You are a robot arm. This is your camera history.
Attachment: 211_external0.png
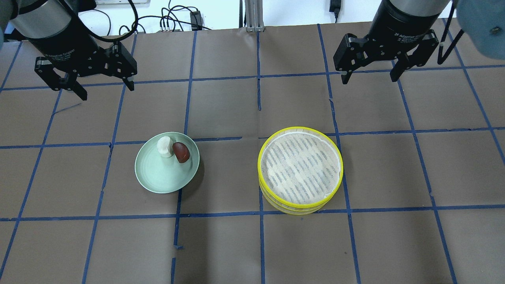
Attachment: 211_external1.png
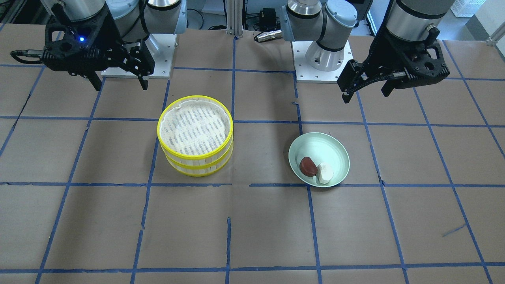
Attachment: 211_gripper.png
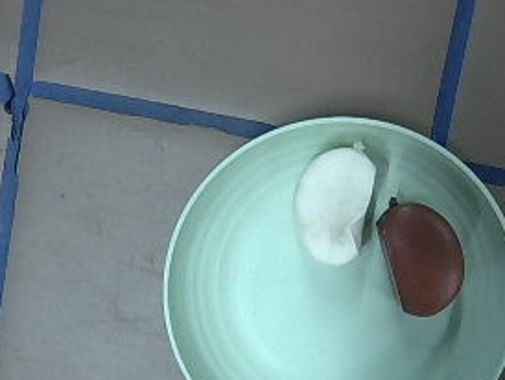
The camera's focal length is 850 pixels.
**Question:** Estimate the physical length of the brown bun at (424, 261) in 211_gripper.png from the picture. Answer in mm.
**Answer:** approximately 61 mm

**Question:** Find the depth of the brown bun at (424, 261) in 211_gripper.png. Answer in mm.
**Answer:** approximately 459 mm

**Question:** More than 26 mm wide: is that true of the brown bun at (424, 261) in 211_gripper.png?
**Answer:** yes

